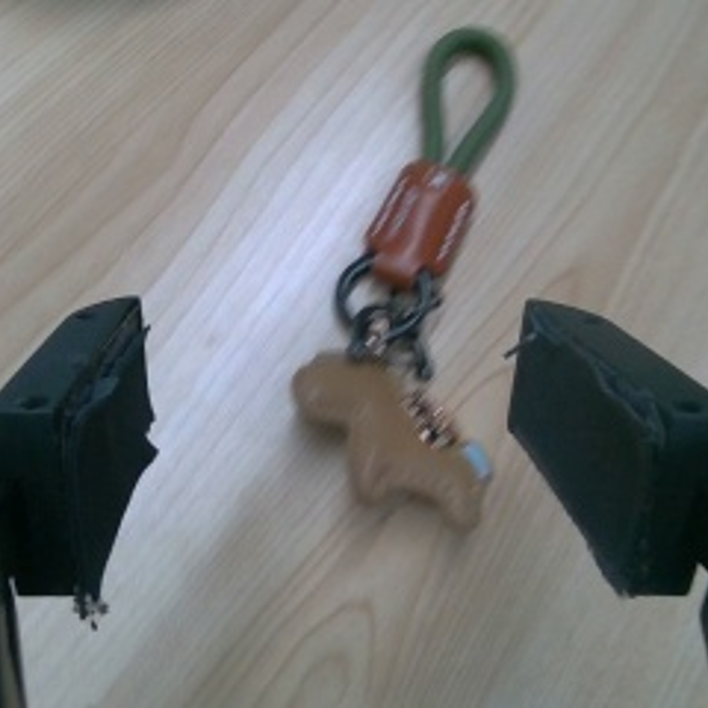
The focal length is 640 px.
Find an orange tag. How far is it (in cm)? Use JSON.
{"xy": [420, 225], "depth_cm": 18.8}
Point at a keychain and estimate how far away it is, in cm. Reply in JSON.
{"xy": [411, 455], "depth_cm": 16.0}
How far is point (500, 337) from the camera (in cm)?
19.0
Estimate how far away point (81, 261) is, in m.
0.20
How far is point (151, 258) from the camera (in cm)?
19.6
